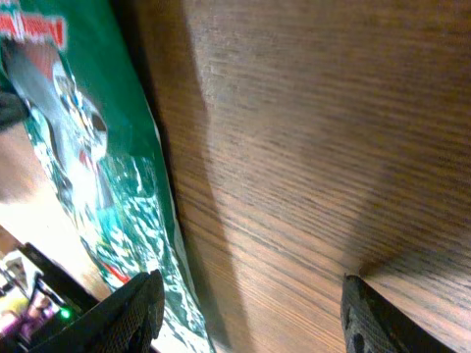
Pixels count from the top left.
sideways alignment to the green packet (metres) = left: 0.056
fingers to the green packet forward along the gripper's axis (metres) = 0.037
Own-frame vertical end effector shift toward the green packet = up
